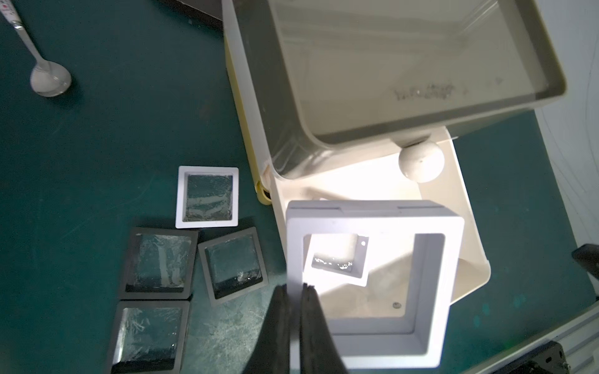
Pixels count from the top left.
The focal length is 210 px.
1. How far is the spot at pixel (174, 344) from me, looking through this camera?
Close to 23.5 centimeters.
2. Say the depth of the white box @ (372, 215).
I'd estimate 8.0 centimeters.
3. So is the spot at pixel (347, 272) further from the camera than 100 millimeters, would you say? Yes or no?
Yes.
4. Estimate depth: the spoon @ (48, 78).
22.8 centimeters.
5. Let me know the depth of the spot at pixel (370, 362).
Roughly 9.0 centimeters.
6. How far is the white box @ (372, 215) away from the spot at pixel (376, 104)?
About 4.9 centimeters, straight-line.
